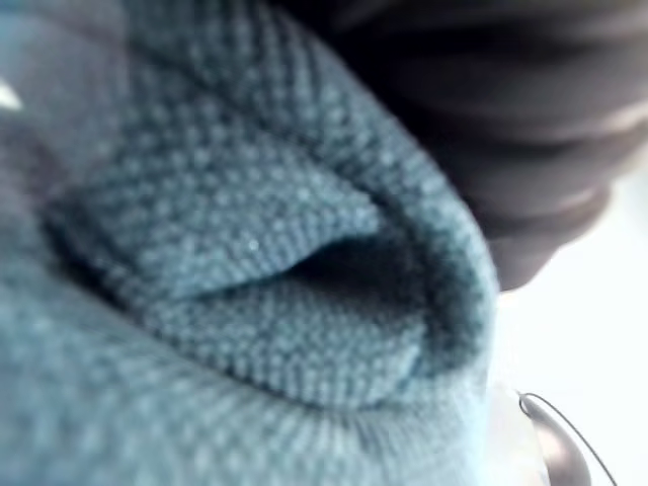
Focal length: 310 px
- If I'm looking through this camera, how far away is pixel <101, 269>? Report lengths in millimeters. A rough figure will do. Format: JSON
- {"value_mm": 46}
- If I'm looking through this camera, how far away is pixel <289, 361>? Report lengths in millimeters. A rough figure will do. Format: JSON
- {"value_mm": 64}
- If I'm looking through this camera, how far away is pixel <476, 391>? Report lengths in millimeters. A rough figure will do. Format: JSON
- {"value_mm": 71}
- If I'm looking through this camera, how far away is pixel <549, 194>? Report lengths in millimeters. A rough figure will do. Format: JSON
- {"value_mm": 76}
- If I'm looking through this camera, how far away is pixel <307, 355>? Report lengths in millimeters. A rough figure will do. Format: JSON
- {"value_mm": 64}
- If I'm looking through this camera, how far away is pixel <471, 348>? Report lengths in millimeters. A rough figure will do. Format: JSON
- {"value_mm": 60}
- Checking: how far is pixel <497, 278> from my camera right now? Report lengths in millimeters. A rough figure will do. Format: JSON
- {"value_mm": 90}
